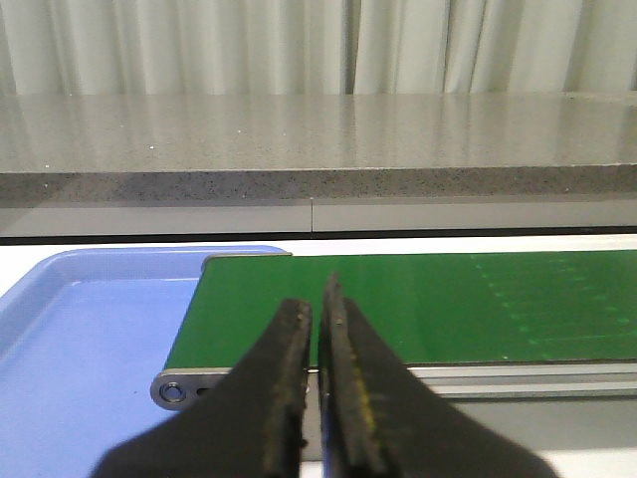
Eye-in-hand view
range the point at [363, 69] to the belt at [418, 304]: 36 in
blue tray in frame: yes
